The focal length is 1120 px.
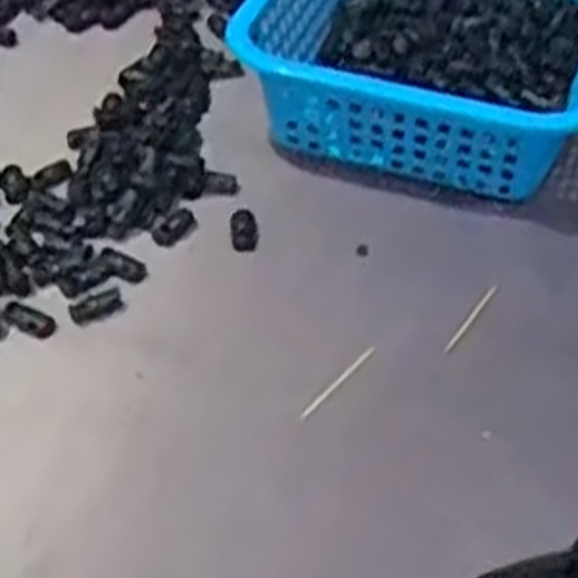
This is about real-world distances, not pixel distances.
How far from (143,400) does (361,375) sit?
0.369 feet

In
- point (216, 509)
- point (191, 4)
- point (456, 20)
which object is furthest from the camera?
point (191, 4)

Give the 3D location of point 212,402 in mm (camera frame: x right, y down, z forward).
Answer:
(-39, 57, 564)

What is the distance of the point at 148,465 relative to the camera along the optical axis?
530 mm

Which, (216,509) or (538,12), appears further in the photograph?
(538,12)

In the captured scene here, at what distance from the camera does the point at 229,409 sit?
563 millimetres

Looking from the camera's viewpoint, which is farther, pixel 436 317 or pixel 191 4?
pixel 191 4

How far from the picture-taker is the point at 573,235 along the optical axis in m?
0.671

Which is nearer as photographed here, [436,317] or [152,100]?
[436,317]

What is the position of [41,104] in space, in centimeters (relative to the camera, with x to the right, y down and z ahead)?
(-15.8, -11.7, 73.3)

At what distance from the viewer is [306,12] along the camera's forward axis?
0.757 metres

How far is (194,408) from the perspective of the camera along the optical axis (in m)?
0.561

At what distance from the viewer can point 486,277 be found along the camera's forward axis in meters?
0.631

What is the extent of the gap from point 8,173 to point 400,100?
23.4cm

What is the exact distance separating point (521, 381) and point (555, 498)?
68mm

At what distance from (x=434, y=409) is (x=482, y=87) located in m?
0.260

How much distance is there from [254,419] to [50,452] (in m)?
0.100

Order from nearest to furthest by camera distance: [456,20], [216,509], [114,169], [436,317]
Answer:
1. [216,509]
2. [436,317]
3. [114,169]
4. [456,20]

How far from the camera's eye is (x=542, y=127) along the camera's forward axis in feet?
2.022

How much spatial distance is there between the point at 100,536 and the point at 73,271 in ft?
0.561

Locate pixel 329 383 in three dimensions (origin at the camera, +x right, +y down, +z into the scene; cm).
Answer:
(2.1, 4.8, 57.5)

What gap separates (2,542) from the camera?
1.613 feet

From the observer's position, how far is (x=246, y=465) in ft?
1.767
